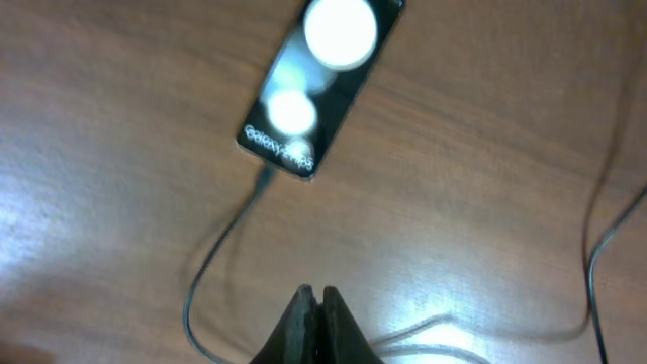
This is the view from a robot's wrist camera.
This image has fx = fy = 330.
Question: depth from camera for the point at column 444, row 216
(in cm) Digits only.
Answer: 28.7

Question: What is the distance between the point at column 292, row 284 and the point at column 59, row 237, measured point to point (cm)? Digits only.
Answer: 20.0

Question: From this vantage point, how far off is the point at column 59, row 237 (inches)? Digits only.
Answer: 10.7

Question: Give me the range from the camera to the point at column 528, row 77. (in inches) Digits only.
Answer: 10.9

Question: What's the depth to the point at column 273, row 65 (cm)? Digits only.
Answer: 26.2

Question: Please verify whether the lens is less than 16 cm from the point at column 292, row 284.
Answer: no

